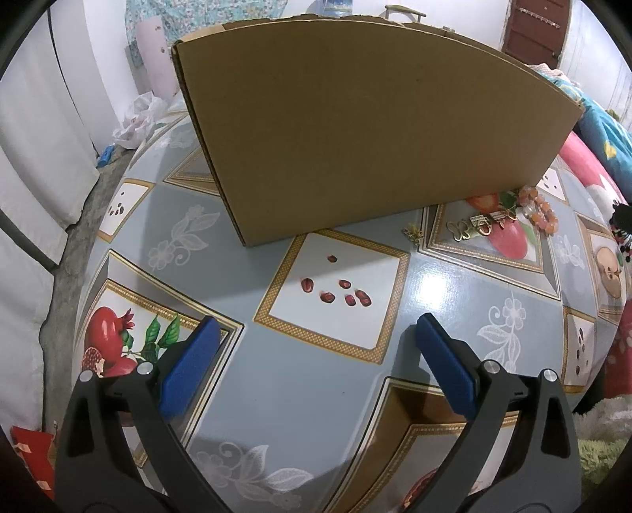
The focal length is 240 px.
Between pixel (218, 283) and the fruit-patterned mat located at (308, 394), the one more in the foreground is the fruit-patterned mat located at (308, 394).
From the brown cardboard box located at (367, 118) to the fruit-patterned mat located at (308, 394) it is 122 mm.
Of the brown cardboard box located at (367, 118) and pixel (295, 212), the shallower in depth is the brown cardboard box located at (367, 118).
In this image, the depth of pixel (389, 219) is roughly 152 mm.
